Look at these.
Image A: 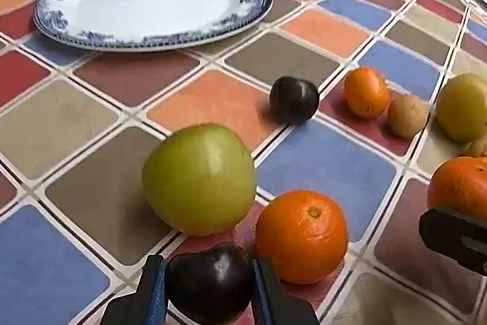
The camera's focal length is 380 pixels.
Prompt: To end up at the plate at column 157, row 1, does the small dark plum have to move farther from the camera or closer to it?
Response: Farther.

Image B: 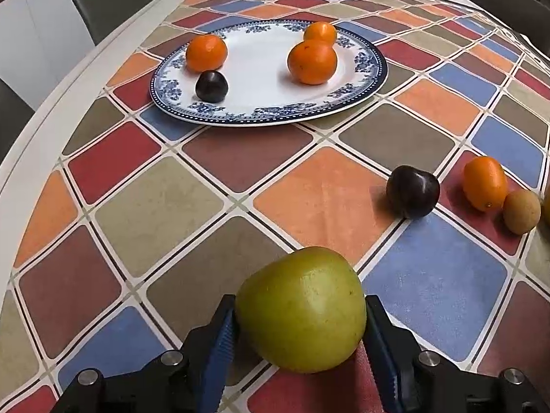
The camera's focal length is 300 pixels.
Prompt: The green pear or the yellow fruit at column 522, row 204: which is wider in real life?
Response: The green pear.

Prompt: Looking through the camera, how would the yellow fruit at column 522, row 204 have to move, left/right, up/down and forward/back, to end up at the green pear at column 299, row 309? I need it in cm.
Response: Left by 13.3 centimetres / down by 3.8 centimetres / back by 5.4 centimetres.

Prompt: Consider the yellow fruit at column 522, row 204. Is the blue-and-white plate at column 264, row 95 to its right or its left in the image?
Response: Left.

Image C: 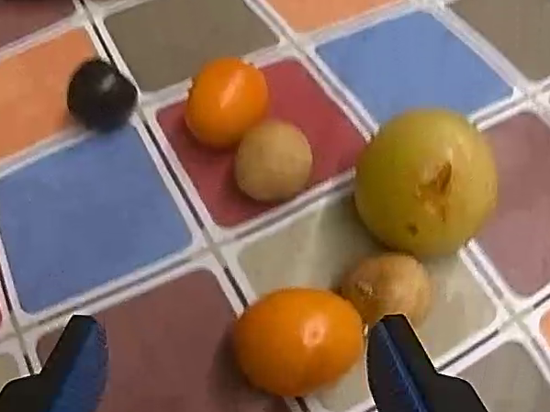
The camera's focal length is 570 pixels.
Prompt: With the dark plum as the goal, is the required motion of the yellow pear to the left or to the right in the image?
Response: Left.

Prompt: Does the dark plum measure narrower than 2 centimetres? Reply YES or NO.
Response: NO.

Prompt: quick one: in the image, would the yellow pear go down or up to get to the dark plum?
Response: Up.

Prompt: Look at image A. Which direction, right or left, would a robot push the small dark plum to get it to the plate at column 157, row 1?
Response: Left.

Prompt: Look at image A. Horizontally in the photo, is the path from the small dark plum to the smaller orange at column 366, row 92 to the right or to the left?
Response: Right.

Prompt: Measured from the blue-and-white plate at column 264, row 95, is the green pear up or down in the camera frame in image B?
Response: Down.

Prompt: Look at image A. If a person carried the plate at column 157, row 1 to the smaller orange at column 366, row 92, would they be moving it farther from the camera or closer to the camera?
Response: Closer.

